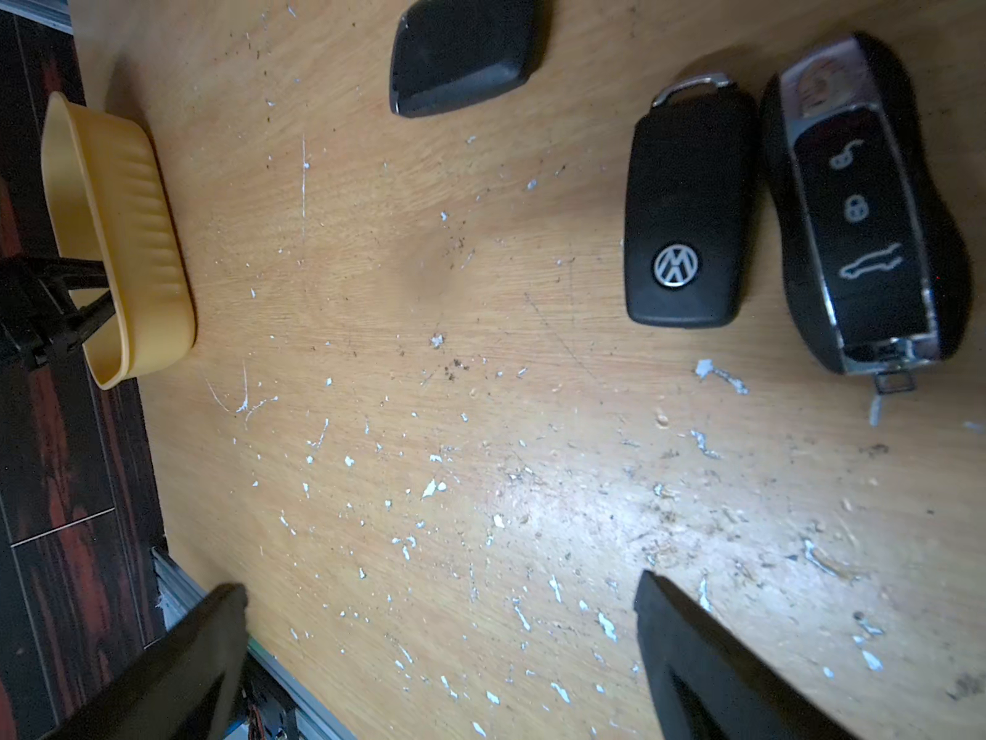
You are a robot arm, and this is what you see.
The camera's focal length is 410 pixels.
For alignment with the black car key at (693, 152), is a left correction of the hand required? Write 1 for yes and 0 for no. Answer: 0
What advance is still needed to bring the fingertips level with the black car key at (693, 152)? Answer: 73 mm
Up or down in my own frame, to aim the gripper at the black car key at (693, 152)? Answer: up
